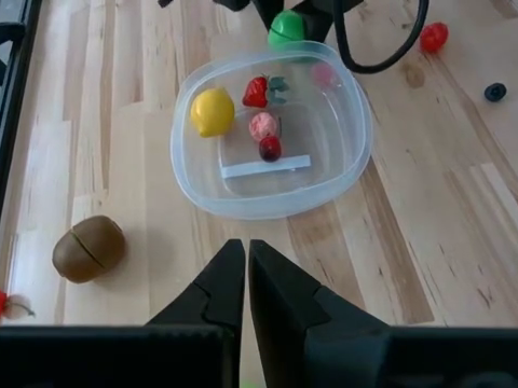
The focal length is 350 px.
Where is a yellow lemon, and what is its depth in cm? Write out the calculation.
Location: (212, 113)
Opposite edges: (212, 88), (212, 137)
Apparent span = 137 - 88 = 49 px
Real span ≈ 4.7 cm
Depth = focal length * real span / apparent span = 350 * 4.7 / 49 = 33.6 cm
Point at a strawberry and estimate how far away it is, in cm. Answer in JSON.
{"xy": [257, 92], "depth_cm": 34.4}
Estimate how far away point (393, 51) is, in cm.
35.5
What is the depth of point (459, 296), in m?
0.25
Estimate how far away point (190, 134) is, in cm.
35.2
